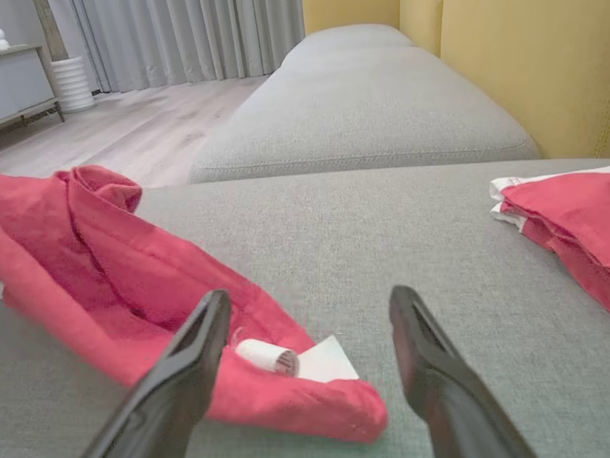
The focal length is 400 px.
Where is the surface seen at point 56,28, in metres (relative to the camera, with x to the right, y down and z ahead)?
(-1.819, -1.462, 2.999)

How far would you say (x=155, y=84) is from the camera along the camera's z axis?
3.776 meters

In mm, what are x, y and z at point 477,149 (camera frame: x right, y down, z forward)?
(243, -111, 572)

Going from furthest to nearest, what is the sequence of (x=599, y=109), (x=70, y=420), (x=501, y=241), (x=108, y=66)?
(x=108, y=66) > (x=599, y=109) > (x=501, y=241) > (x=70, y=420)

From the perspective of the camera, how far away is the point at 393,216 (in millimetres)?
313

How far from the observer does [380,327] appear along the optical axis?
0.209 metres

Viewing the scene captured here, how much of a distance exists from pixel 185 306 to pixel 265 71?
146.09 inches

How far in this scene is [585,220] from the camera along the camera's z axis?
22.6 centimetres

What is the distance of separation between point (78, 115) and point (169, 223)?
3205mm

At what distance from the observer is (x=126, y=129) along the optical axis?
2.417 meters

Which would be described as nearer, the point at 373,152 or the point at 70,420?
the point at 70,420

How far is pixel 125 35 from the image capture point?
3.599 metres

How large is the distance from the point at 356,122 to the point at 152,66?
11.879 ft

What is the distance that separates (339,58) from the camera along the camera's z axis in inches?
47.75

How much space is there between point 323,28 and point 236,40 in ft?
3.942

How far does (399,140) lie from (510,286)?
1.312ft

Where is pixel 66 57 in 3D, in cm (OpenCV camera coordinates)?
(-179.5, -128.8, 307.4)

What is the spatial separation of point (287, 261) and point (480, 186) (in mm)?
200

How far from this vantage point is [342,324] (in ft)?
0.700

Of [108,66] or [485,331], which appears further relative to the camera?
[108,66]

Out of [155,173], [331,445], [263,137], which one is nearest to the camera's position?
[331,445]

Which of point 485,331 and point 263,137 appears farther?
point 263,137

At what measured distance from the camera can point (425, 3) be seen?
1.639 m
